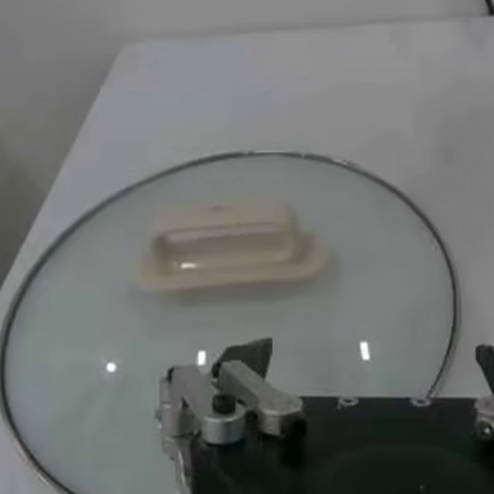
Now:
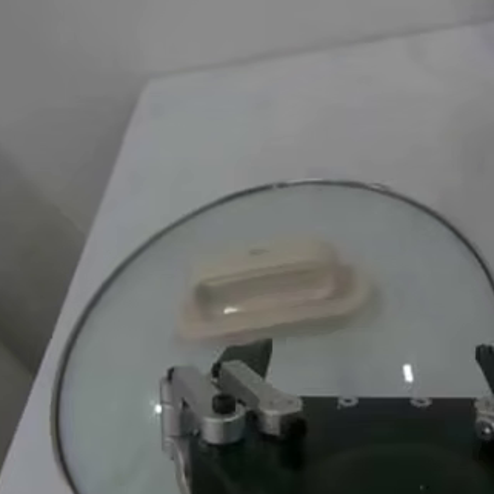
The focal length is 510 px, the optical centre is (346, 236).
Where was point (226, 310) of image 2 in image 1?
[185, 265]
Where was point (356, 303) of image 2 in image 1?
[314, 269]
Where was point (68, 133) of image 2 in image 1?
[37, 86]
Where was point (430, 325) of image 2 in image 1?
[384, 297]
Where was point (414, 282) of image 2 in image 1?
[373, 256]
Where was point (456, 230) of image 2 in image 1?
[418, 209]
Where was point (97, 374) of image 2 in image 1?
[48, 322]
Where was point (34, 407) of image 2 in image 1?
out of view
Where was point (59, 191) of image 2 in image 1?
[23, 146]
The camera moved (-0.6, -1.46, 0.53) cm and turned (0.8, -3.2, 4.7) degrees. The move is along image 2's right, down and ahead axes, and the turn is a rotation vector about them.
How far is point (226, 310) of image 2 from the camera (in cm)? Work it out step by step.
Match in image 1: (185, 265)
Lens distortion: small
Corrected for the turn = (185, 265) rotated by (-0.8, 3.2, -4.7) degrees = (219, 283)
Parallax in y = 283 - 310 = -27 px
Pixels from centre = 283 - 236 = 47 px
Depth = (focal length * move down - pixels from centre * move ahead) / parallax = (510 * (-1.46) - 47 * 0.53) / (-27) = (-744.6 - 24.91) / (-27) = -769.51 / (-27) = 28.5 cm
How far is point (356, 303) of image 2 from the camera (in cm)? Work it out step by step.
Match in image 1: (314, 269)
Lens distortion: small
Corrected for the turn = (314, 269) rotated by (-0.8, 3.2, -4.7) degrees = (346, 277)
Parallax in y = 277 - 303 = -26 px
Pixels from centre = 277 - 236 = 41 px
Depth = (focal length * move down - pixels from centre * move ahead) / parallax = (510 * (-1.46) - 41 * 0.53) / (-26) = (-744.6 - 21.73) / (-26) = -766.33 / (-26) = 29.5 cm
